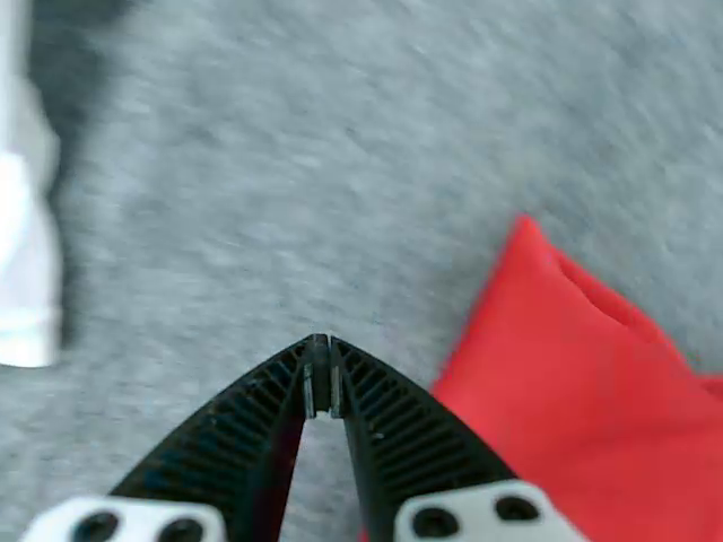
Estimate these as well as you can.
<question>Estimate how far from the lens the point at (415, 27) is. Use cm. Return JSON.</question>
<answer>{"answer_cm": 19.7}</answer>
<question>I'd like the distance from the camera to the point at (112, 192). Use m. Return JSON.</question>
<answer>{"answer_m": 0.186}</answer>
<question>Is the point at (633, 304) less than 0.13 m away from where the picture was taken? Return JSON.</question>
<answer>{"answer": false}</answer>
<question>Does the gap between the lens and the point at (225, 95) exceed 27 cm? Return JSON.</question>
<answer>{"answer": false}</answer>
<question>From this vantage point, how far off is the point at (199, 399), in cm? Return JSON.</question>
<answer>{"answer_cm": 19.5}</answer>
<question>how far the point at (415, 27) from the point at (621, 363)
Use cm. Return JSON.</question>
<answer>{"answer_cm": 15.2}</answer>
